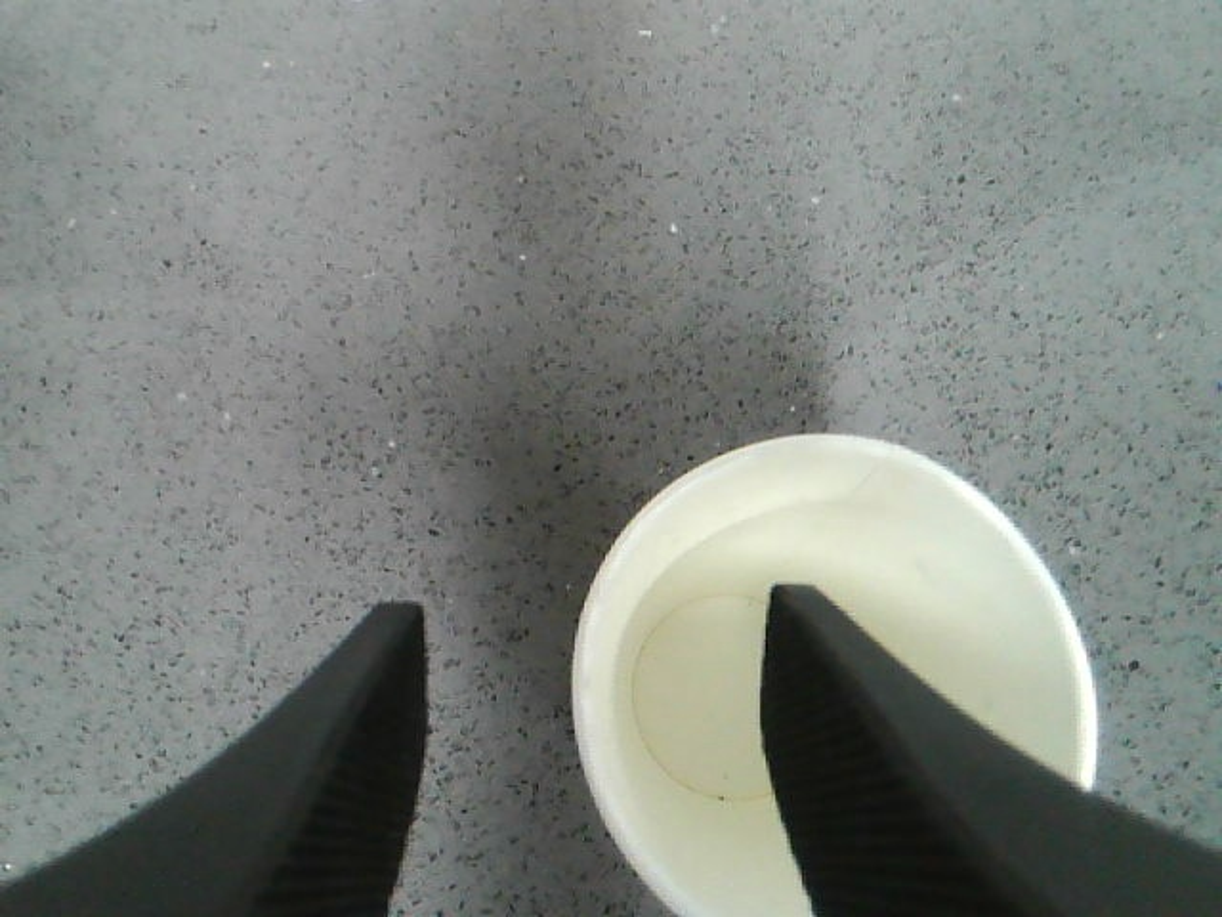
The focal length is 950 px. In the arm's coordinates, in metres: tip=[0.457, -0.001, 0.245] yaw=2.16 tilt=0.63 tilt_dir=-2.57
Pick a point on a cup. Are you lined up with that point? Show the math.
Cup: at (854, 516)
Where the gripper would land if lowered straight down: (585, 654)
Error right in the image ≈ 0.056 m
Error up in the image ≈ 0.028 m
Image right, in the arm's axes = (cos(yaw), sin(yaw)) = (cos(2.16), sin(2.16)) = (-0.556, 0.831)
Image up, in the arm's axes = (-sin(yaw), cos(yaw)) = (-0.831, -0.556)
Move = error right · image right + error up · image up = 0.056 · (-0.556, 0.831) + 0.028 · (-0.831, -0.556) = (-0.054, 0.031) m
Target = tip + move = (0.457, -0.001) + (-0.054, 0.031) = (0.403, 0.030) m
Length of the move = √((-0.054)² + 0.031²) = 0.062 m
Lined up (within 0.02 m)? 0.062 ≥ 0.02, so no
